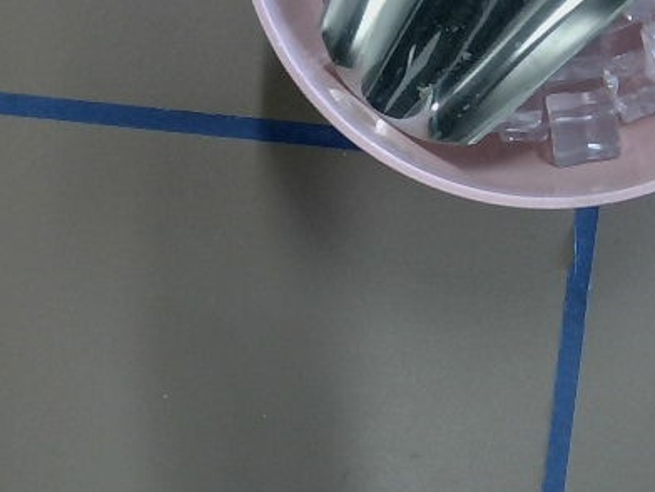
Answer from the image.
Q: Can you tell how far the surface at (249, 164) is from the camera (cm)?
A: Approximately 34.9 cm.
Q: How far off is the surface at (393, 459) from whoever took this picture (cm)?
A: 35.6 cm, roughly.
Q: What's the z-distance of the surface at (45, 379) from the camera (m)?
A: Approximately 0.368 m.
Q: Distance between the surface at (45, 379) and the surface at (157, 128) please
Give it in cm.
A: It's about 12.8 cm.
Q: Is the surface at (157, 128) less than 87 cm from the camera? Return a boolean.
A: true
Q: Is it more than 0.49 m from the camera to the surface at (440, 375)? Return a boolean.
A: false
